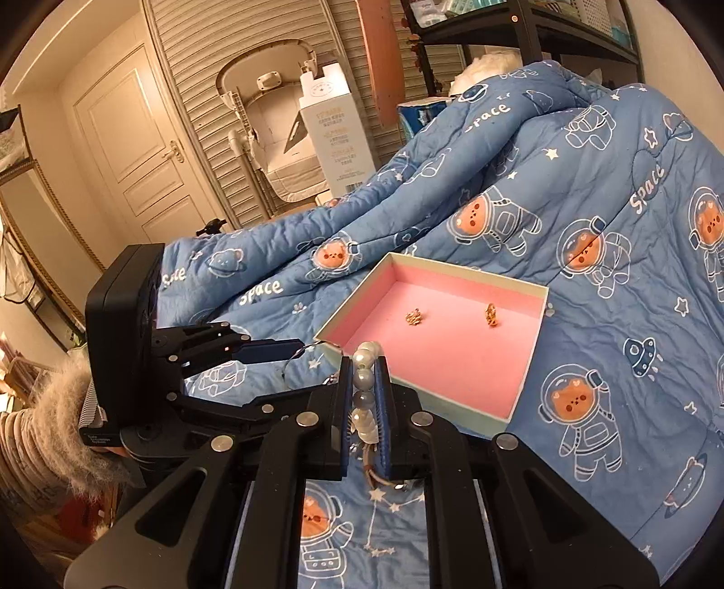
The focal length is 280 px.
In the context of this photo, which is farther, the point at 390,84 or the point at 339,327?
the point at 390,84

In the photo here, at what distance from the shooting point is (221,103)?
1.020 m

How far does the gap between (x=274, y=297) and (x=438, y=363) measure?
240 mm

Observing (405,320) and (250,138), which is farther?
(250,138)

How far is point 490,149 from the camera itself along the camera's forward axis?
0.974 ft

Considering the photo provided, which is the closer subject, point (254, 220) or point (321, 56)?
point (321, 56)

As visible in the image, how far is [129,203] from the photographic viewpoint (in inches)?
62.14

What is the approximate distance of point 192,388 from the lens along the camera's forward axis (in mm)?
318

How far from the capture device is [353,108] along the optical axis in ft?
1.571

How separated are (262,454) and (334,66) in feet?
2.134

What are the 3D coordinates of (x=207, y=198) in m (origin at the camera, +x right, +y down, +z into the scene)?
(-1.168, -0.716, 1.802)

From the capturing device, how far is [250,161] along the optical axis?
114.8 cm

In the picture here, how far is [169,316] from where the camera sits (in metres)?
0.369

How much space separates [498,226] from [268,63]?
131.2 cm

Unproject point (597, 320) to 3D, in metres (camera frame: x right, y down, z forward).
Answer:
(0.269, 0.031, 0.231)

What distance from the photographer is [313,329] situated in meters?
0.345

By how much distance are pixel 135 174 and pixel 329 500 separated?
2.397 metres
